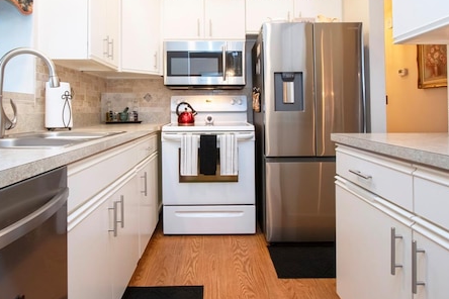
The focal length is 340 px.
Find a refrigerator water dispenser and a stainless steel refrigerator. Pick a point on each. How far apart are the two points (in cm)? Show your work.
Refrigerator water dispenser: pixel (288, 91), depth ≈ 268.8 cm
Stainless steel refrigerator: pixel (302, 122), depth ≈ 265.6 cm
Gap across the image ≈ 26.2 cm
Depth gap = 268.8 − 265.6 = 3.2 cm
Straight-line distance = √(gap across the image² + depth gap²) = √(26.2² + 3.2²) = 26.4 cm
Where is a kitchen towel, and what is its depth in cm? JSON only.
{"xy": [58, 106], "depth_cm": 218.7}
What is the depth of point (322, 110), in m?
2.65
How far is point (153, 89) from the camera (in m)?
3.42
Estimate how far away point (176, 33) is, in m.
3.13
